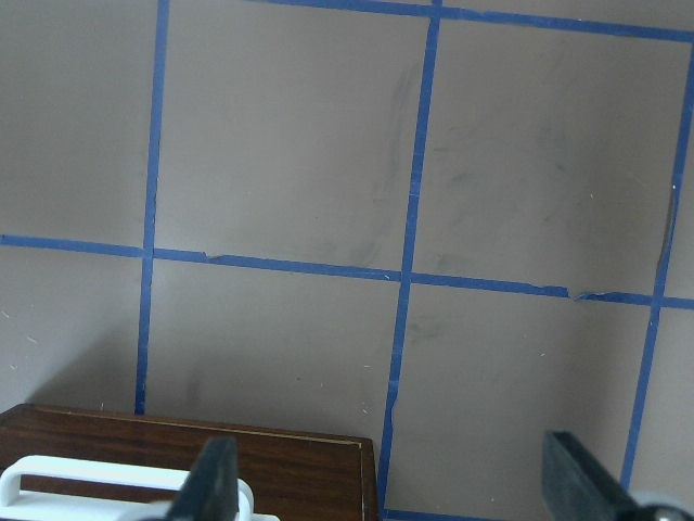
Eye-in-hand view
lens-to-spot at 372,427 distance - 493 millimeters
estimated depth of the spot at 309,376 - 489 millimeters
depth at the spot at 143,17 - 454 millimeters
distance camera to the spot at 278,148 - 465 millimeters
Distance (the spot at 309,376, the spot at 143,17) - 366 millimeters
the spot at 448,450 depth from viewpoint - 495 millimeters
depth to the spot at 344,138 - 463 millimeters
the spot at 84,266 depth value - 480 millimeters
